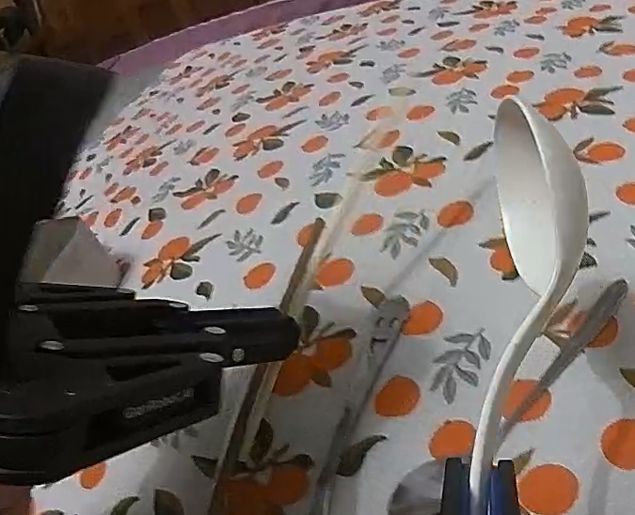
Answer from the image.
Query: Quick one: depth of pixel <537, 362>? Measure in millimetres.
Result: 219
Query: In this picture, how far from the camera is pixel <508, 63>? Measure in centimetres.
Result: 42.1
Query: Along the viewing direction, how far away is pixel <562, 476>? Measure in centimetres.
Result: 18.0
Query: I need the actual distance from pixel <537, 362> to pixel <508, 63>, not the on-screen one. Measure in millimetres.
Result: 288
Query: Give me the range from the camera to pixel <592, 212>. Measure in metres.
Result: 0.268
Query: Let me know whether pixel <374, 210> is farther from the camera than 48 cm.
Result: no
